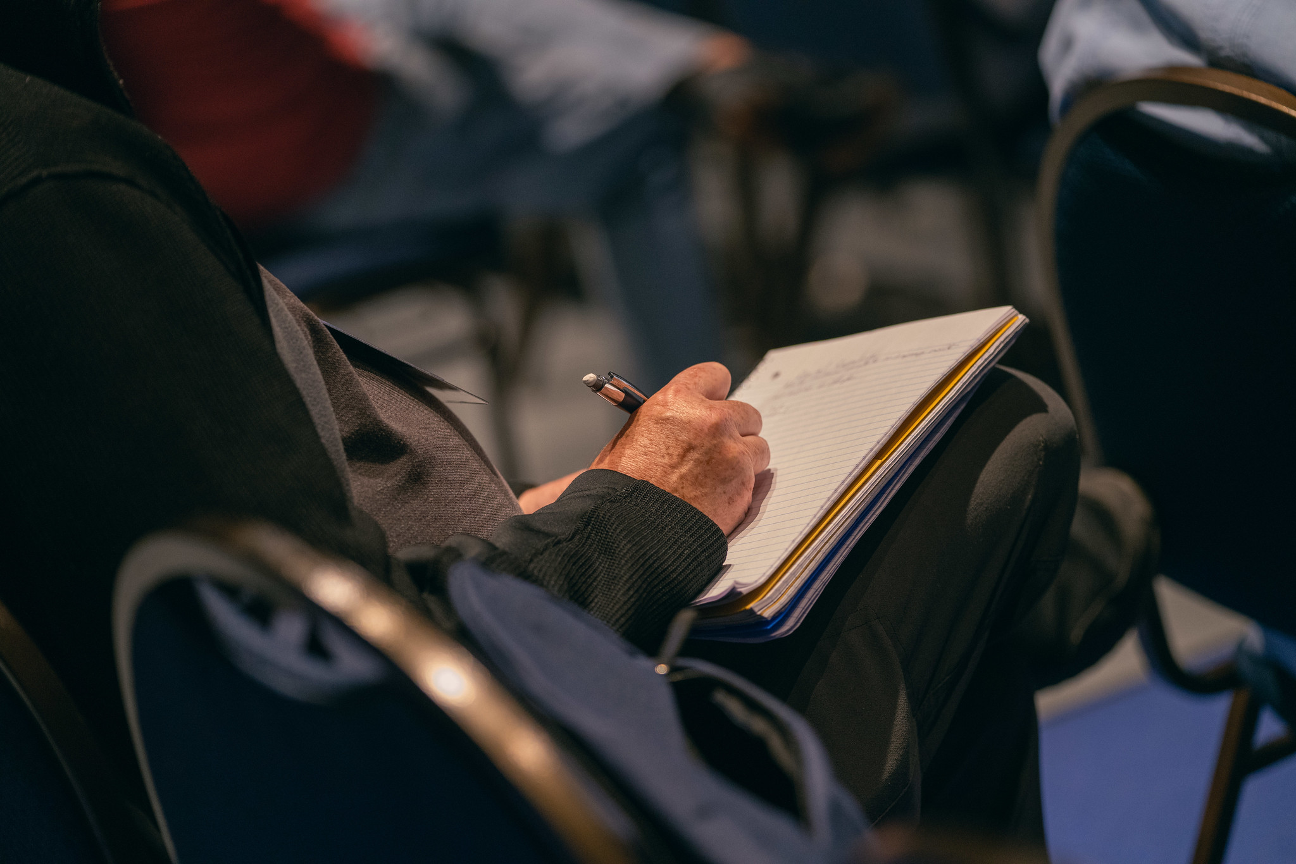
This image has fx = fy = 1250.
What is the longest measurement of the dark sweater cuff, in m? -> 0.118 m
Edge to edge, how wide is the chair at (x=423, y=262), in m? -> 0.442 m
Along whichever side is longest, how long is the notebook, in m? -> 0.258 m
Which lies at the greater depth: the chair at (x=423, y=262) or the dark sweater cuff? -> the chair
Order the notebook and the blue jeans by distance to the camera: which is closest? -> the notebook
What is the distance between the camera and the gray trousers, in m? -> 0.721 m
